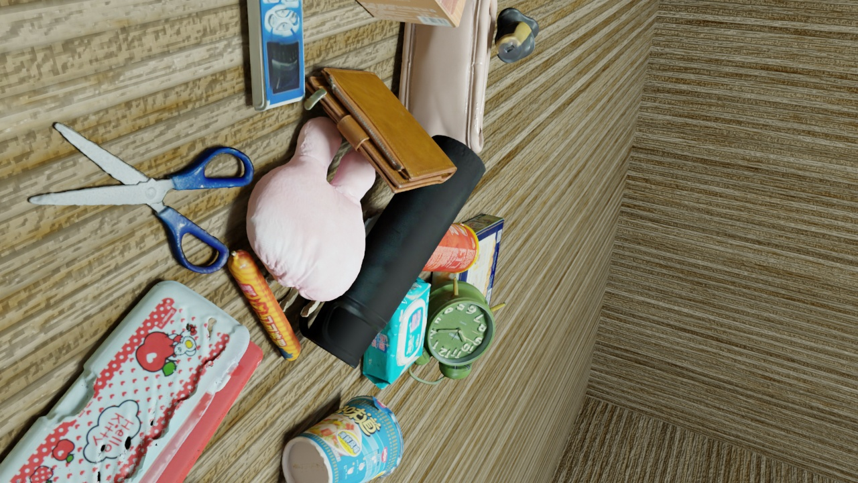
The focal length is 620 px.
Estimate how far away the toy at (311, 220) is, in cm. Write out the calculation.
Edges: (313, 118), (313, 301)
Physical span across the line of sight ≈ 16.1 cm
Span in pixels = 301 - 118 = 183 px
Distance from the camera = focal length · physical span / span in pixels = 620 · 16.1 / 183 = 54.5 cm
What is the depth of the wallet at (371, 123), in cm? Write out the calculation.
Edges: (322, 68), (442, 183)
Physical span across the line of sight ≈ 15.1 cm
Span in pixels = √((442 - 322)² + (183 - 68)²) = 166 px
Distance from the camera = focal length · physical span / span in pixels = 620 · 15.1 / 166 = 56.4 cm
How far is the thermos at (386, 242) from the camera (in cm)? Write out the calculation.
Edges: (467, 145), (321, 348)
Physical span across the line of sight ≈ 25.2 cm
Span in pixels = √((467 - 321)² + (348 - 145)²) = 250 px
Distance from the camera = focal length · physical span / span in pixels = 620 · 25.2 / 250 = 62.5 cm
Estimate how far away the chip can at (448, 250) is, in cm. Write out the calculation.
Edges: (366, 234), (478, 244)
Physical span across the line of sight ≈ 14.0 cm
Span in pixels = √((478 - 366)² + (244 - 234)²) = 112 px
Distance from the camera = focal length · physical span / span in pixels = 620 · 14.0 / 112 = 77.5 cm
